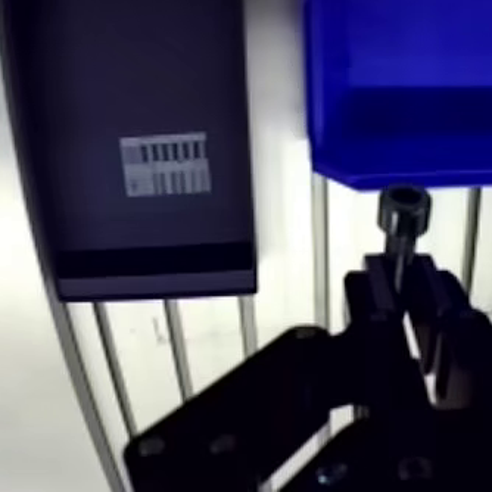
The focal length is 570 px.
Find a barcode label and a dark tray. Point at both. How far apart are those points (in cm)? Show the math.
Barcode label: at (165, 167), depth ≈ 32.1 cm
Dark tray: at (118, 55), depth ≈ 29.4 cm
Difference in the image plane ≈ 6.5 cm
Depth difference = 32.1 − 29.4 = 2.7 cm
Straight-line distance = √(difference in the image plane² + depth difference²) = √(6.5² + 2.7²) = 7.0 cm
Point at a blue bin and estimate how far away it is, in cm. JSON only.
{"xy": [467, 156], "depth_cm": 28.9}
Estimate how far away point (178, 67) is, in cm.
30.0
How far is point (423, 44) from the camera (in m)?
0.308
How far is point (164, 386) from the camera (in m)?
0.391
